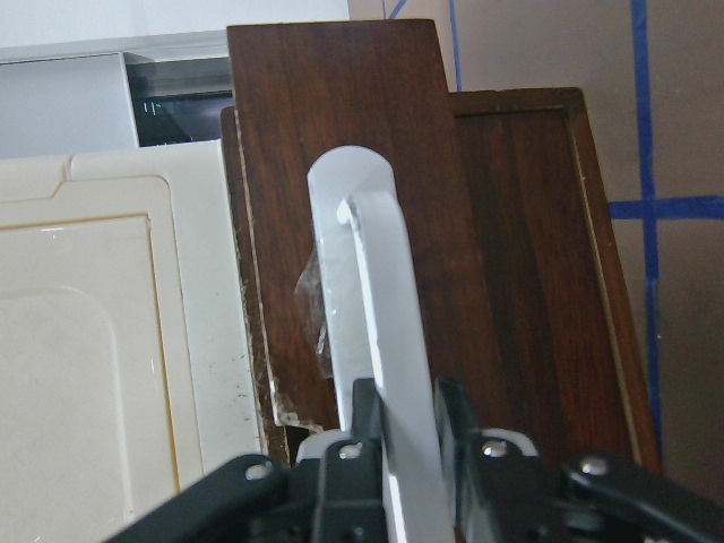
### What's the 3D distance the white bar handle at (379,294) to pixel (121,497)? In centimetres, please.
18.6 cm

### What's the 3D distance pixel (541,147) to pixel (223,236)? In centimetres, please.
18.1 cm

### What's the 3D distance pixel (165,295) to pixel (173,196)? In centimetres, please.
5.1 cm

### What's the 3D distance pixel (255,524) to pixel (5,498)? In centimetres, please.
21.5 cm

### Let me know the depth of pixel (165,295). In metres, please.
0.264 m

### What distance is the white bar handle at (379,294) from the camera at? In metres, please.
0.149 m

